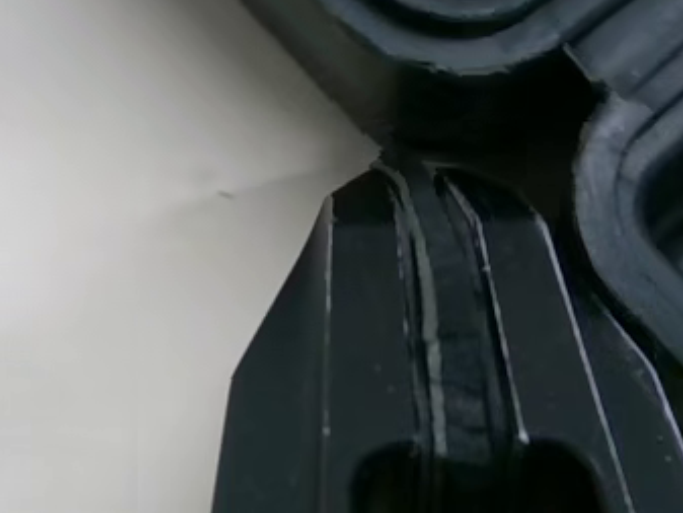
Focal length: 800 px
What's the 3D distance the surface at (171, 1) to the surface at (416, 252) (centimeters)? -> 6.5cm
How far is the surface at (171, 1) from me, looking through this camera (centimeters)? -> 11.4cm or so.
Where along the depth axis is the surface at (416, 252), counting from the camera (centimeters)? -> Depth: 7.1cm.
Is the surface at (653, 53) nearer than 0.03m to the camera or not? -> No.
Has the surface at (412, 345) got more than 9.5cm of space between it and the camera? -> No.
